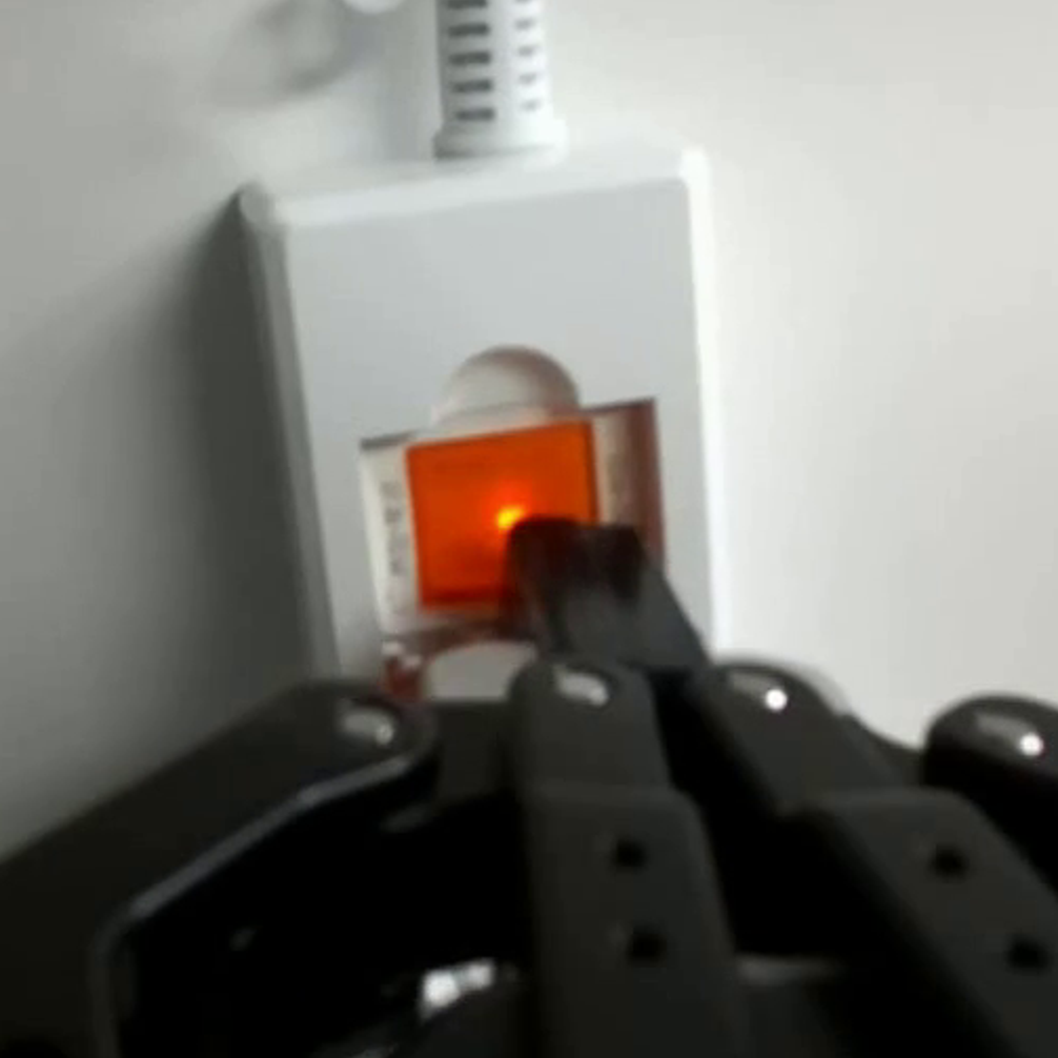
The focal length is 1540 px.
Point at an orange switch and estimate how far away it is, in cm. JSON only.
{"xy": [489, 480], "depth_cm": 17.8}
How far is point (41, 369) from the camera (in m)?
0.20
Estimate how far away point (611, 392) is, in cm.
17.5
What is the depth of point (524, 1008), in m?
0.09
